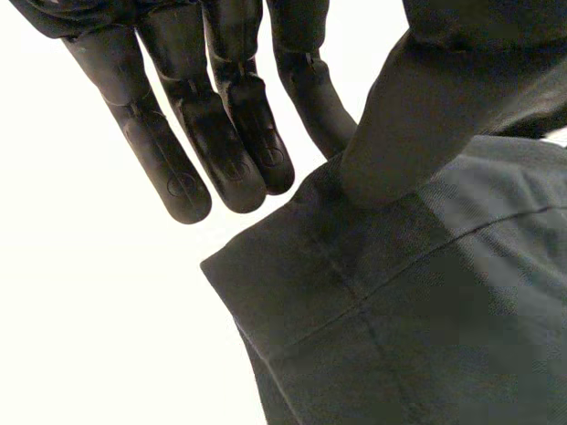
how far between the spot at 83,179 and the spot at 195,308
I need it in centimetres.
~29.7 cm
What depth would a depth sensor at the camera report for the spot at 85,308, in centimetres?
It's about 61.4 cm away.
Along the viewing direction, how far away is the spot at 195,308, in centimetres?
The depth is 66.1 cm.
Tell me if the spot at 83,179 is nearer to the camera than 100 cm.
Yes.
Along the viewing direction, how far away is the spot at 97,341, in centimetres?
Depth: 62.5 cm.
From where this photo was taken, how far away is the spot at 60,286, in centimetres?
That's 59.9 cm.
